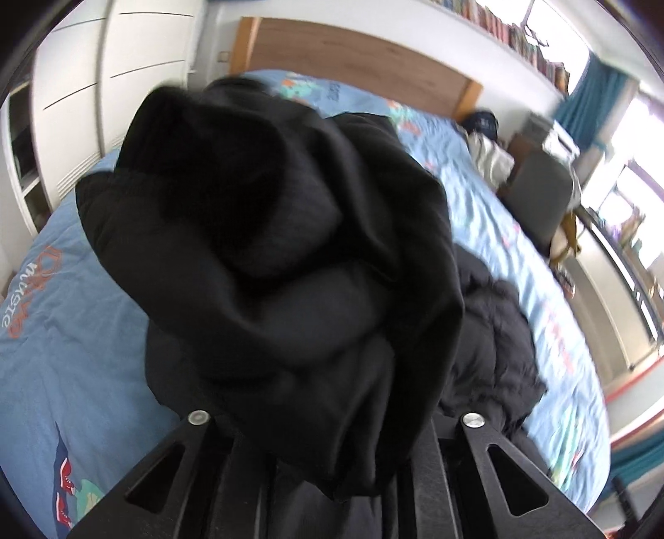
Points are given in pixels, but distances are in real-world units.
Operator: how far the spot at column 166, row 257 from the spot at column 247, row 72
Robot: About 155.7 centimetres.
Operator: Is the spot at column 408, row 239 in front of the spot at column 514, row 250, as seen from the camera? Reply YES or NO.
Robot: YES.
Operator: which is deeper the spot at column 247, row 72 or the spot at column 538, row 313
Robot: The spot at column 247, row 72.
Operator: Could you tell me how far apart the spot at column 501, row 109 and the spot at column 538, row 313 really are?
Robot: About 159.4 centimetres.
